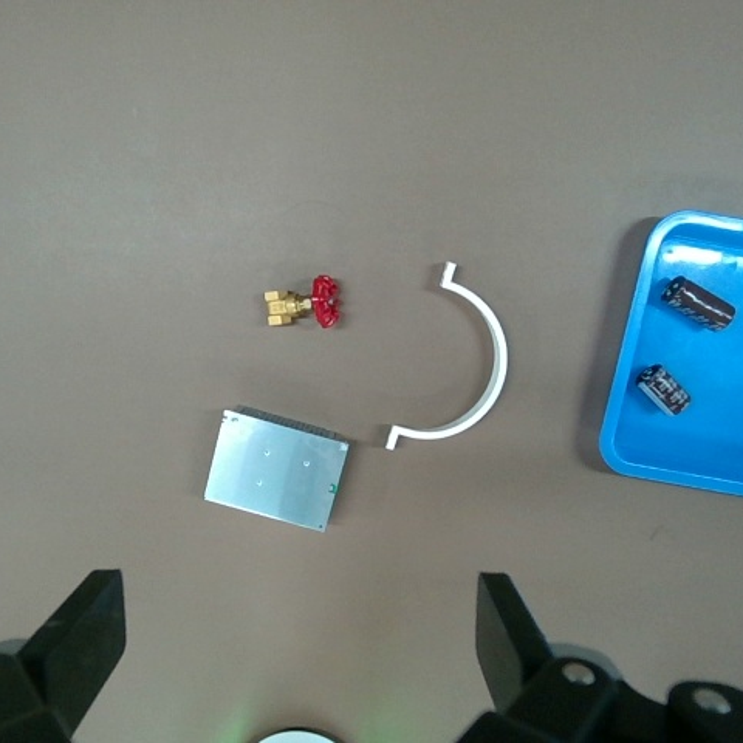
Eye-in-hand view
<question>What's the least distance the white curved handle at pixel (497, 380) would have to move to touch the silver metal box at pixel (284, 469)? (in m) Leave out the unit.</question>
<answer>0.04</answer>
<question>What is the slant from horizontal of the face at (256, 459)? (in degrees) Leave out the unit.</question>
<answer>0</answer>
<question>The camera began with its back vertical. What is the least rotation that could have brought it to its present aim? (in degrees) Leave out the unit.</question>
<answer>82</answer>
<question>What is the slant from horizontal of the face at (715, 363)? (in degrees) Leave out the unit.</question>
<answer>1</answer>
